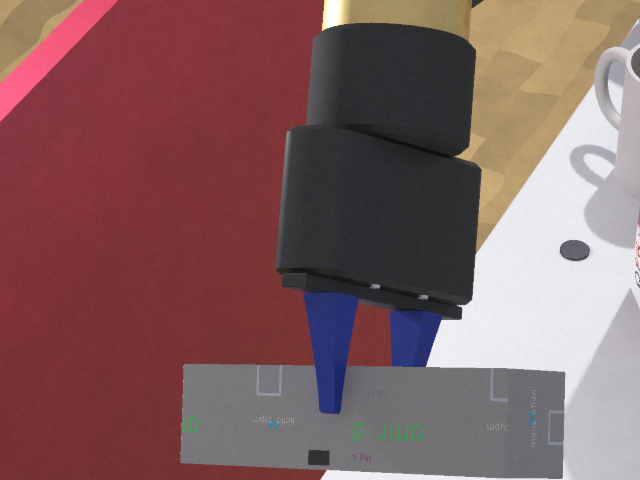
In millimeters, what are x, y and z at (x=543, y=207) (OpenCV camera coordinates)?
(159, -23, 1797)

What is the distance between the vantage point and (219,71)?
1828 millimetres

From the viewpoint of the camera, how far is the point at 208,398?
3.696ft

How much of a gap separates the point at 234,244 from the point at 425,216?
2.824ft

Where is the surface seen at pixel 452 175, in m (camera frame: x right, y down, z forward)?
(0.058, -0.028, 1.119)

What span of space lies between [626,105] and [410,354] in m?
0.695

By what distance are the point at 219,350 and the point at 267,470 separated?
8.80 inches

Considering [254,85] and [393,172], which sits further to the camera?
[254,85]

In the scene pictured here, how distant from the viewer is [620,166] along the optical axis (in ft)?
5.921

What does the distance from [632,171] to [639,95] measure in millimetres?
67

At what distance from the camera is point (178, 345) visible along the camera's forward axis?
191.3 cm

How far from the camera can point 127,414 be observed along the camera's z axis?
6.112 ft

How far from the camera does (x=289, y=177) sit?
1.073 meters

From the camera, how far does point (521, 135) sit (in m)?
3.304

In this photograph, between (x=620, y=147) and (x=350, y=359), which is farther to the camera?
(x=350, y=359)

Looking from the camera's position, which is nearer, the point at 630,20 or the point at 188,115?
the point at 188,115

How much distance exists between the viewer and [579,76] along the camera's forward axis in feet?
11.166
